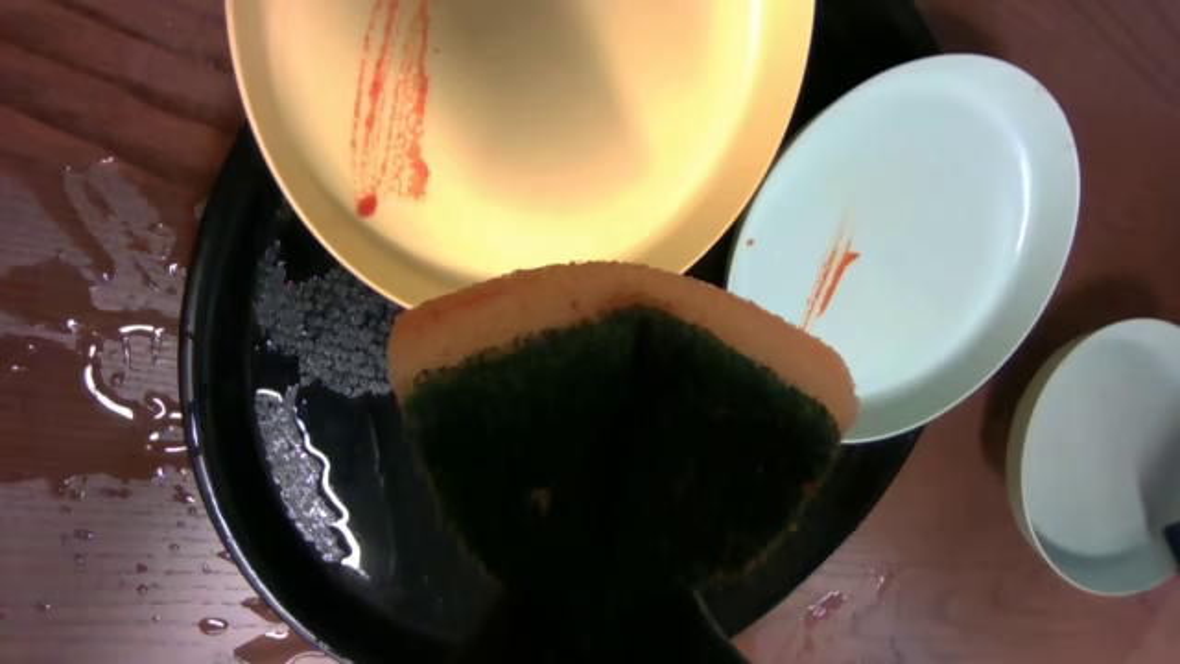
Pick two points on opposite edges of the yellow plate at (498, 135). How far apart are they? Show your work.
Actual size ≈ 17.0 cm
Edge pixels: (264, 153), (773, 153)
Size in the image = 773 - 264 = 509 px
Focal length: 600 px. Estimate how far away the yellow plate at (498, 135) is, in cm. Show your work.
Distance from the camera = focal length * actual size / size in the image = 600 * 17.0 / 509 = 20.0 cm
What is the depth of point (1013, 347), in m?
0.29
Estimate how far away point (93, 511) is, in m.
0.20
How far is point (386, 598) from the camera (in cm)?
25.7
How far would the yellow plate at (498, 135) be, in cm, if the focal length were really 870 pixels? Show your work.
Distance from the camera = focal length * actual size / size in the image = 870 * 17.0 / 509 = 29.1 cm
